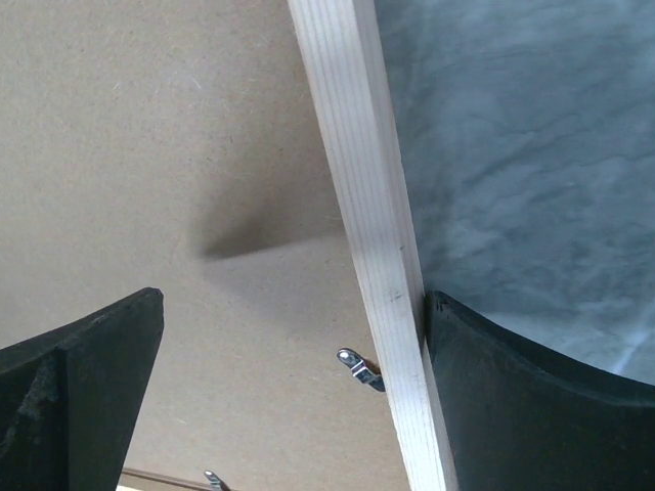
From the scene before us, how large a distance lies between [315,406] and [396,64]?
154 millimetres

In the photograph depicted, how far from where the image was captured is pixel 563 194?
0.122m

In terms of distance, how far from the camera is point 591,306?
136 millimetres

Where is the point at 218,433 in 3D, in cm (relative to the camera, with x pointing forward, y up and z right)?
(25.0, -10.7, -6.2)

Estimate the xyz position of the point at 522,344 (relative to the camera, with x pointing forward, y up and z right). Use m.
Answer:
(0.098, -0.022, 0.042)

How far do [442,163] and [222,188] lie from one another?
7.7 cm

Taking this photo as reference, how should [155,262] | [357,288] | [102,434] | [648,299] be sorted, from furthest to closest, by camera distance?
[155,262], [357,288], [648,299], [102,434]

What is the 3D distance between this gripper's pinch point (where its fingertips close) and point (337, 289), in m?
0.022

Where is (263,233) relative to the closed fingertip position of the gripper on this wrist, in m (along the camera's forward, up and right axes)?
(0.013, 0.022, -0.011)

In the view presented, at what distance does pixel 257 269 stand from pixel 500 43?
0.111m

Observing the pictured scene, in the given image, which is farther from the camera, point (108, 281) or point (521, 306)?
point (108, 281)

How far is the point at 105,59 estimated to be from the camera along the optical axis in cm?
14.6

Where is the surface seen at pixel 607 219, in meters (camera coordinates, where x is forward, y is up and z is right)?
(0.122, 0.007, 0.075)

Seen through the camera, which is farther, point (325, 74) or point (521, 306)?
point (521, 306)

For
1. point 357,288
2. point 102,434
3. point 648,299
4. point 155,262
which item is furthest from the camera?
point 155,262

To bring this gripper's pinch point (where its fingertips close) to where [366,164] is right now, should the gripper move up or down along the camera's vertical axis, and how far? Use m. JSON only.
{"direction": "up", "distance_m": 0.040}

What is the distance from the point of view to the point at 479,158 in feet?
0.407

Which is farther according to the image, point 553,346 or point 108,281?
point 108,281

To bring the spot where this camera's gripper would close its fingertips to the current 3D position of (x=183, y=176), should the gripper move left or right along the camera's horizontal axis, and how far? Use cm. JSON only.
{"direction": "left", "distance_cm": 4.1}

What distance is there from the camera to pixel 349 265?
0.155 meters

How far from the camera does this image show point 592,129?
0.367 ft

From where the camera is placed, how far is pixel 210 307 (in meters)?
0.195

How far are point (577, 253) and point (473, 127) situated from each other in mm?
48

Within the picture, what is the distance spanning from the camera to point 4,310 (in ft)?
0.842

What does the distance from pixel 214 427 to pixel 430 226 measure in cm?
18.1

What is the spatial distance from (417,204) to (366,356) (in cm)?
6.8

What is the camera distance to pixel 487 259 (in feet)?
0.455
